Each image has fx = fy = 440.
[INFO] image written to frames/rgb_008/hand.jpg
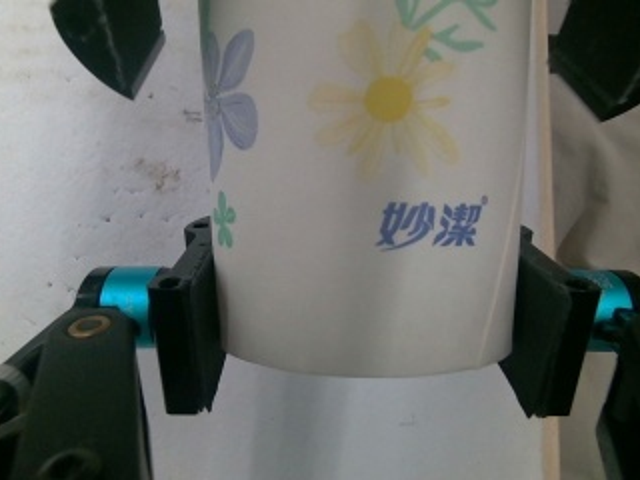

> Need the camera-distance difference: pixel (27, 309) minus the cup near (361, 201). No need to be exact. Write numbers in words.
Thirteen centimetres
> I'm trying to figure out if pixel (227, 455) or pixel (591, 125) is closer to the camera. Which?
Pixel (227, 455)
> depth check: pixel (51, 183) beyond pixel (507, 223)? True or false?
True
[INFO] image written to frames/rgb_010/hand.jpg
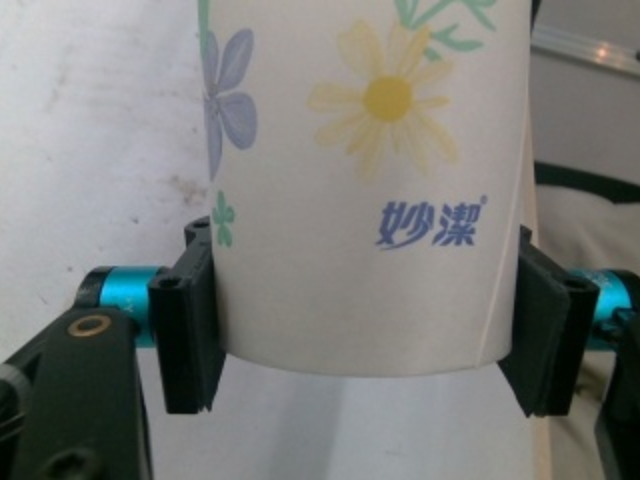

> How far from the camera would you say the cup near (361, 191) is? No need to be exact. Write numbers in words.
Seven centimetres
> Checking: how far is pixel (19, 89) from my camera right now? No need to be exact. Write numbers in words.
Twenty-three centimetres
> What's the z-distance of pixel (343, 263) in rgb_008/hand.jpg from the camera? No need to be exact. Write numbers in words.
Five centimetres
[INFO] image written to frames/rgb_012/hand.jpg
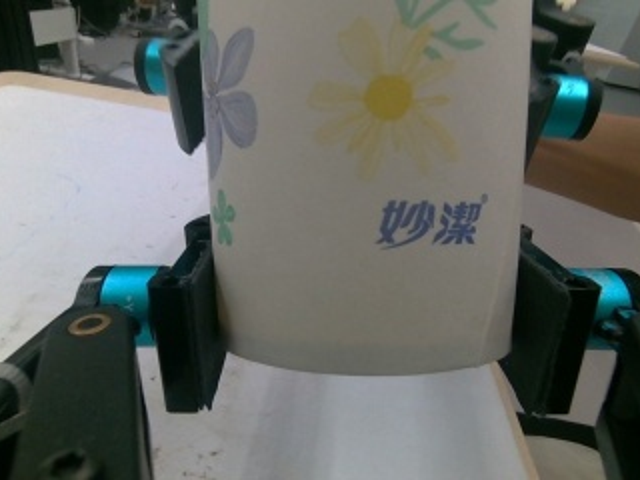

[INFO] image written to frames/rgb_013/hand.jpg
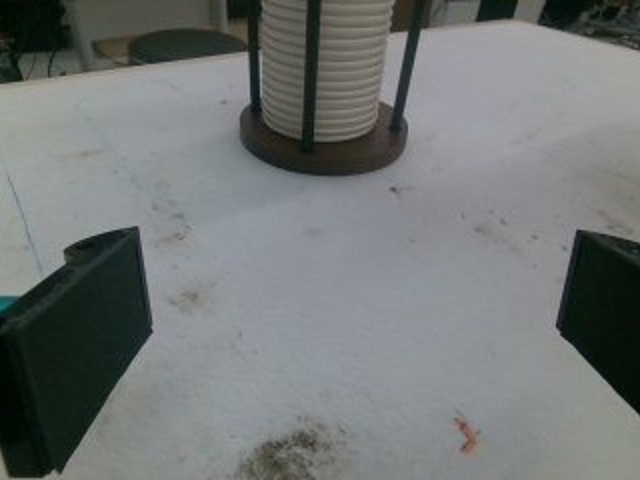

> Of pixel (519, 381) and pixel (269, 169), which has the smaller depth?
Pixel (519, 381)
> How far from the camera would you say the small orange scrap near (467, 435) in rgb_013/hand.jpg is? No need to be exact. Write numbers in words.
Thirteen centimetres
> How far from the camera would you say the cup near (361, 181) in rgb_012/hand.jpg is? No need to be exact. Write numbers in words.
Seven centimetres
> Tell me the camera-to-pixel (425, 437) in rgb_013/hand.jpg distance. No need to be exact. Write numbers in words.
Thirteen centimetres
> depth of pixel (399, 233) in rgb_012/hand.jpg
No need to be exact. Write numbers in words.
Seven centimetres
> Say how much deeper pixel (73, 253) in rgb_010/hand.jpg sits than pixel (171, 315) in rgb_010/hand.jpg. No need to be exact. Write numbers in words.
Thirteen centimetres
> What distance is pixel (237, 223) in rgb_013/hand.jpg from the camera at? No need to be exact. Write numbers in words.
Twenty-one centimetres
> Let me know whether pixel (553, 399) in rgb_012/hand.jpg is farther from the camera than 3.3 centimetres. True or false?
True
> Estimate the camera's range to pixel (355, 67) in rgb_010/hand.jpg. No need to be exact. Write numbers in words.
Seven centimetres
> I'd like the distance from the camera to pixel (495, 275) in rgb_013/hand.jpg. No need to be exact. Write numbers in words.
Nineteen centimetres
